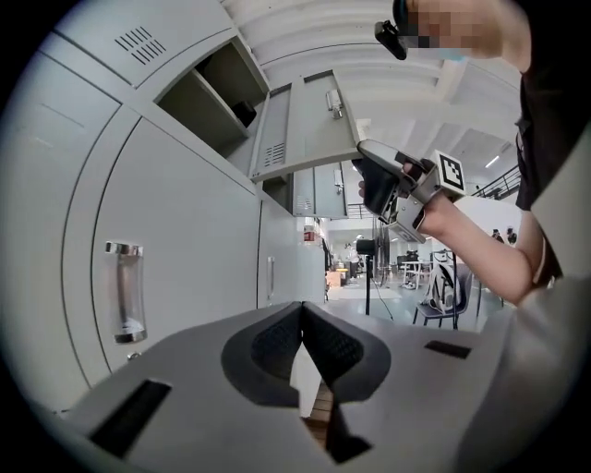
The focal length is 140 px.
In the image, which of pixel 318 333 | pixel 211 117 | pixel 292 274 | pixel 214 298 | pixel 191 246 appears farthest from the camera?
pixel 292 274

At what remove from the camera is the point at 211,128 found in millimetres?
321

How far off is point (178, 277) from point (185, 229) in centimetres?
6.6

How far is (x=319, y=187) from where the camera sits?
0.639 metres

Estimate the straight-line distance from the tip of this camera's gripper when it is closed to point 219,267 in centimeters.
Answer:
17.9

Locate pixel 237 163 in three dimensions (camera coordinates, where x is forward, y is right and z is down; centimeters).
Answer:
(35.8, -17.5, -20.8)

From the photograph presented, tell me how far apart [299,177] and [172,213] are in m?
0.584

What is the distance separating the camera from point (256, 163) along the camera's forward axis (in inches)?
13.14

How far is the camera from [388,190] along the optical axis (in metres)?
0.220

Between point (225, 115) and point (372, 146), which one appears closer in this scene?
point (372, 146)

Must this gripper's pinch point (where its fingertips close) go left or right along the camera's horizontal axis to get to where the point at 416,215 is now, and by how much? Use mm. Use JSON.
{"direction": "right", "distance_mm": 172}

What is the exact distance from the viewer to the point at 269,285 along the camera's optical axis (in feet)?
1.107

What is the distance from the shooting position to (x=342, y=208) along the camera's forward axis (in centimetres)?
63.9

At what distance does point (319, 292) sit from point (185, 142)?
3.206 ft

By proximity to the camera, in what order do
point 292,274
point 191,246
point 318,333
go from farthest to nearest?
point 292,274
point 191,246
point 318,333

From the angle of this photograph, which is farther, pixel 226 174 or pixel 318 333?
pixel 226 174

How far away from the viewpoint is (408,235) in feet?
0.610

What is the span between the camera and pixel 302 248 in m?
0.658

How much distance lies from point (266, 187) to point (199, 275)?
0.575m

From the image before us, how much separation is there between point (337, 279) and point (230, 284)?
4.341m

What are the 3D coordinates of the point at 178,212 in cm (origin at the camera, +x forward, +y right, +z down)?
(15.2, -16.0, -3.0)

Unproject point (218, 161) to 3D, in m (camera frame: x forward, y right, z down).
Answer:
(0.214, -0.144, -0.134)

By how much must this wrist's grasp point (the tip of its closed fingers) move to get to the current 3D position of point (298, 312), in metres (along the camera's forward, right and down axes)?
(-0.012, -0.008, 0.005)

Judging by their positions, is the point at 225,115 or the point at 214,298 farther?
the point at 225,115

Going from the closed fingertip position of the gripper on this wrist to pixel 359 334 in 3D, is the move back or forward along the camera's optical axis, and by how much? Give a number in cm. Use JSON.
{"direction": "back", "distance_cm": 5.1}

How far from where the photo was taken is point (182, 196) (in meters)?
0.156

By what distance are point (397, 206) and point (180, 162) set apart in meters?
0.324
